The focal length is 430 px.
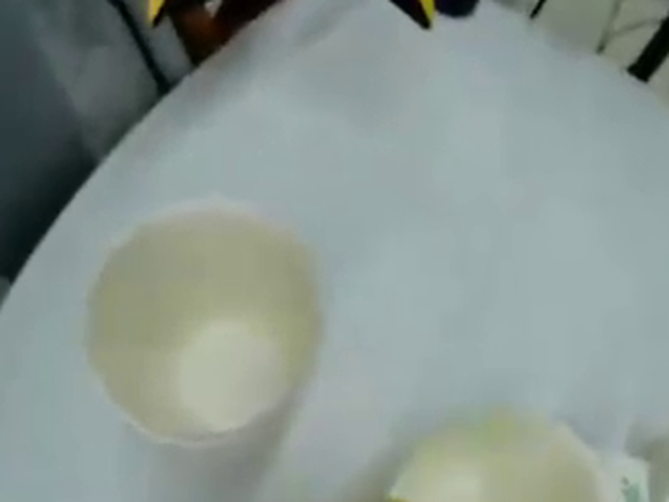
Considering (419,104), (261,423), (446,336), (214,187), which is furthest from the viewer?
(419,104)

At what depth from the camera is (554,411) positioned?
0.199m

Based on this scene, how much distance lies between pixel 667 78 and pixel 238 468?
3.200 metres

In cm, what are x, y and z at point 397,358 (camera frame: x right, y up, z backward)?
(3.1, -5.3, -20.6)

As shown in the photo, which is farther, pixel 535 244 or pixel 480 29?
pixel 480 29

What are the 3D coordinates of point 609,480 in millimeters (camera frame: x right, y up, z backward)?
(114, -92, -134)

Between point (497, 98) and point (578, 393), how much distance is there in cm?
23.3

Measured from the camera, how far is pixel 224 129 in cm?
26.9

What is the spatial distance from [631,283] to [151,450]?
1.011 ft

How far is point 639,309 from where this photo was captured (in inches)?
9.33

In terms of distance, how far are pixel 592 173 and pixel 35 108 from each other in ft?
1.302

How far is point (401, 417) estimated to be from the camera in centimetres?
19.1

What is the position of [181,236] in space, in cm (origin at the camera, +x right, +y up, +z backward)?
(-5.1, 0.6, -14.0)

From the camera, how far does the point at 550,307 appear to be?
229 millimetres

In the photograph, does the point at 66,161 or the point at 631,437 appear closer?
the point at 631,437

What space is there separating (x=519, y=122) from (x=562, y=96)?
3.18 inches

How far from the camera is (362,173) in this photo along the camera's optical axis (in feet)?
0.854

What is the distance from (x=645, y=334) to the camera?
22.9cm

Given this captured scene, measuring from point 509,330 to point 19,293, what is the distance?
280 mm

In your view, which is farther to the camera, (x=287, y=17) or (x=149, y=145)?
(x=287, y=17)

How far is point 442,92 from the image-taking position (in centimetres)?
31.1

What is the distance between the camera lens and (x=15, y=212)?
0.226 m

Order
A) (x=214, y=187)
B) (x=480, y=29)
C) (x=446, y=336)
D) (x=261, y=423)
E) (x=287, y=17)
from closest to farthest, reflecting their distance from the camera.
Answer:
(x=261, y=423) < (x=446, y=336) < (x=214, y=187) < (x=287, y=17) < (x=480, y=29)
